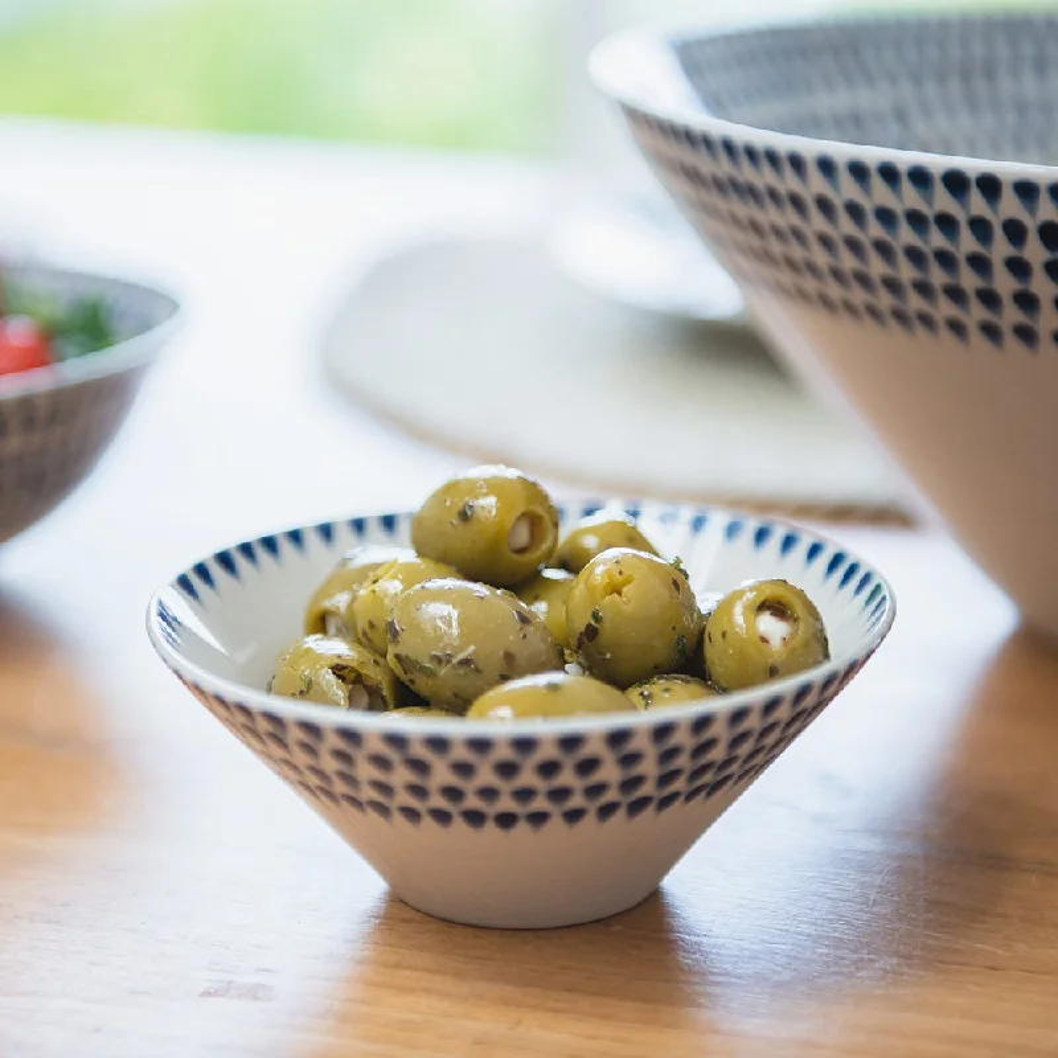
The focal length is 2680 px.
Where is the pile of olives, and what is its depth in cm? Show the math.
Pixel: (532, 618)
Edge pixels: (306, 614), (821, 626)
Apparent size = √((821 − 306)² + (626 − 614)²) = 515 px
True size ≈ 8.7 cm
Depth = focal length × true size / apparent size = 2680 × 8.7 / 515 = 45.3 cm
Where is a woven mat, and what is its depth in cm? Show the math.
Pixel: (594, 388)
Edge pixels: (340, 308), (899, 491)
Apparent size = √((899 − 340)² + (491 − 308)²) = 588 px
True size ≈ 17.3 cm
Depth = focal length × true size / apparent size = 2680 × 17.3 / 588 = 78.9 cm
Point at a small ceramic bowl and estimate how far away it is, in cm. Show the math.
Pixel: (524, 773)
Edge pixels: (164, 661), (804, 725)
Apparent size = √((804 − 164)² + (725 − 661)²) = 643 px
True size ≈ 10.3 cm
Depth = focal length × true size / apparent size = 2680 × 10.3 / 643 = 42.9 cm
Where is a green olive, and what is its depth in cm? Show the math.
Pixel: (466, 640)
Edge pixels: (389, 638), (561, 648)
Apparent size = √((561 − 389)² + (648 − 638)²) = 172 px
True size ≈ 2.8 cm
Depth = focal length × true size / apparent size = 2680 × 2.8 / 172 = 43.6 cm
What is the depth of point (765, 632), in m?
0.45
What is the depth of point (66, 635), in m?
0.59
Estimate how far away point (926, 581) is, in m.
0.61
